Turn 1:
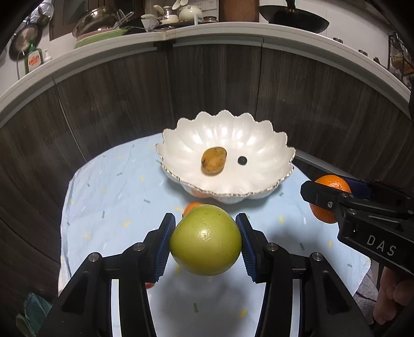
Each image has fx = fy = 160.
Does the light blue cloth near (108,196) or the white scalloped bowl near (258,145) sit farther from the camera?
Probably the white scalloped bowl.
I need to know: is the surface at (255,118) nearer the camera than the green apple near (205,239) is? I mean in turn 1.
nope
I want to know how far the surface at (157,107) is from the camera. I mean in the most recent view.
About 60.7 centimeters from the camera.
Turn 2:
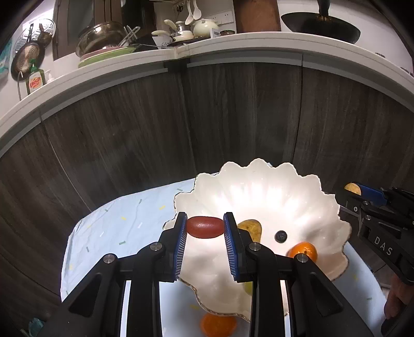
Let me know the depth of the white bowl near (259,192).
About 30.5 centimeters from the camera.
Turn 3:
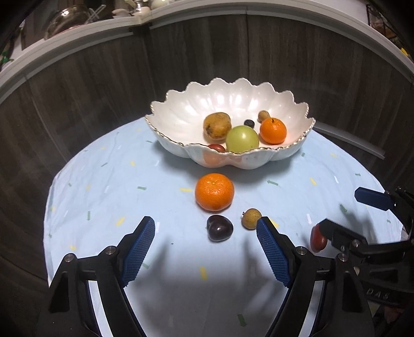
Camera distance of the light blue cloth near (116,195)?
That's 21.4 centimeters.
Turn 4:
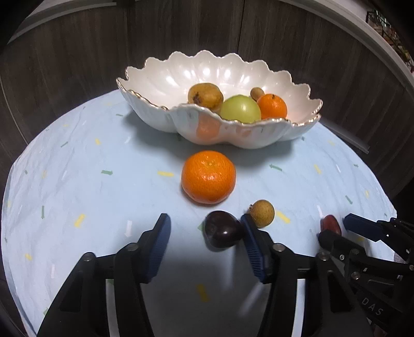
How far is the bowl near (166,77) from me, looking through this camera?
24.2 centimeters, roughly.
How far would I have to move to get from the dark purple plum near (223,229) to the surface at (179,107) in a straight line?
About 8.8 centimeters.
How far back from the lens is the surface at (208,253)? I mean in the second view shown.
Looks like 23.1 centimeters.
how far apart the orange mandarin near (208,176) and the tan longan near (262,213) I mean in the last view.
About 5.0 centimeters, straight-line.
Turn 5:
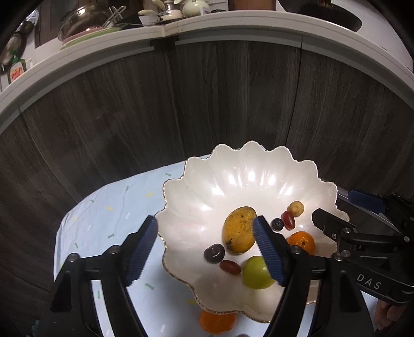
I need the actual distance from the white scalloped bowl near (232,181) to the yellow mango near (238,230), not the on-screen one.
That's roughly 11.2 centimeters.
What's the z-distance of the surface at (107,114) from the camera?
Approximately 33.2 centimeters.
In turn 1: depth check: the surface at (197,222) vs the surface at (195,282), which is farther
The surface at (195,282), I'd say.
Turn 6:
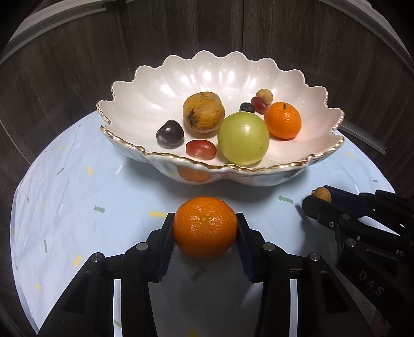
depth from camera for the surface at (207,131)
It's about 16.5 centimeters away.
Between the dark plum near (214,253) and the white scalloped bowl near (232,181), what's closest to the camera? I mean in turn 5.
That's the dark plum.
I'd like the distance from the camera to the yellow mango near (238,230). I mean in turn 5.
20.1 centimeters from the camera.
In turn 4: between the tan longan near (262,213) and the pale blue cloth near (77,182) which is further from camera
Probably the pale blue cloth.
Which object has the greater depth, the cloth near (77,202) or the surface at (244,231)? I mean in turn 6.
The cloth near (77,202), it's more distant.
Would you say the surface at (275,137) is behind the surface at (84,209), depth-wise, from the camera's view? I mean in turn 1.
yep
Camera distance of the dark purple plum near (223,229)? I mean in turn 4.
That's 10.1 centimeters.
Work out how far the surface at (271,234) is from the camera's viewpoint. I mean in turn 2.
The surface at (271,234) sits about 24.3 centimeters away.
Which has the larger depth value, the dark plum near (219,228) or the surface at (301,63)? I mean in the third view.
the surface at (301,63)
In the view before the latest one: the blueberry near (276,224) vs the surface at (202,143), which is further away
Looks like the surface at (202,143).
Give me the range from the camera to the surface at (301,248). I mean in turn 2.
The camera is 17.7 centimeters from the surface at (301,248).
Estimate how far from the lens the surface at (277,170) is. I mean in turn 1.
Somewhere near 30.1 centimeters.
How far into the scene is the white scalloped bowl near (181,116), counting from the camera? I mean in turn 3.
Approximately 31.2 centimeters.
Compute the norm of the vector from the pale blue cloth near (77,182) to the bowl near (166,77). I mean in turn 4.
Around 22.3 centimeters, point to point.
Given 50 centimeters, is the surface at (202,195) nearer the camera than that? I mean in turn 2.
yep
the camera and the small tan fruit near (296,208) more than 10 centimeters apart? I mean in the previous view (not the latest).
yep
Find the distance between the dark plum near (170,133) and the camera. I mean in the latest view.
Roughly 15.7 centimeters.
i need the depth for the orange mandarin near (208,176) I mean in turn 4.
It's about 11.6 centimeters away.
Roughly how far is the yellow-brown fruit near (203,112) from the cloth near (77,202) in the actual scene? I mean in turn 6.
It comes to 17.4 centimeters.
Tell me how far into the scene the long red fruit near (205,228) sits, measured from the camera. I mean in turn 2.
Roughly 10.5 centimeters from the viewpoint.
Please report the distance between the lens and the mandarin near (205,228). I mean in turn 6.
Estimated at 9.2 centimeters.
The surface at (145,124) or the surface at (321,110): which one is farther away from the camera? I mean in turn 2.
It would be the surface at (145,124).
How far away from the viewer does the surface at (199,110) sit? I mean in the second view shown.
50.0 centimeters.
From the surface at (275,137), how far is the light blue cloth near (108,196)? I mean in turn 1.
That's roughly 40.3 centimeters.
